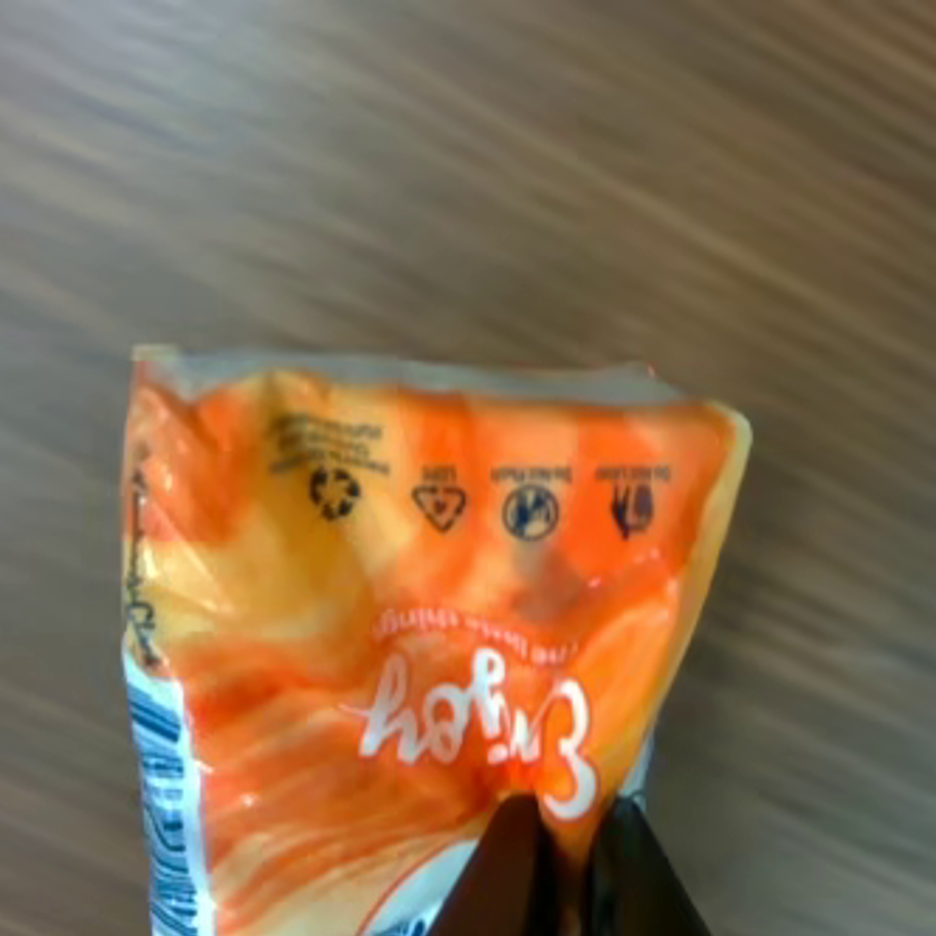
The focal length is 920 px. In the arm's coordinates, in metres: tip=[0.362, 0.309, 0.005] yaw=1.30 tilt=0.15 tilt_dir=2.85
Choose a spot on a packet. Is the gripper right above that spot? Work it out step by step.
Packet: at (424, 534)
Spot straight below the gripper: (568, 761)
Offset right in the image ~ -0.012 m
Offset up in the image ~ 0.035 m
Image right, in the arm's axes = (cos(yaw), sin(yaw)) = (cos(1.30), sin(1.30)) = (0.267, 0.964)
Image up, in the arm's axes = (-sin(yaw), cos(yaw)) = (-0.964, 0.267)
Move = offset right * image right + offset up * image up = -0.012 * (0.267, 0.964) + 0.035 * (-0.964, 0.267) = (-0.037, -0.002) m
Goal = tip + move = (0.362, 0.309) + (-0.037, -0.002) = (0.325, 0.307) m
Length of the move = sqrt((-0.037)**2 + (-0.002)**2) = 0.037 m
Lined up (within 0.02 m)? 0.037 >= 0.02, so no
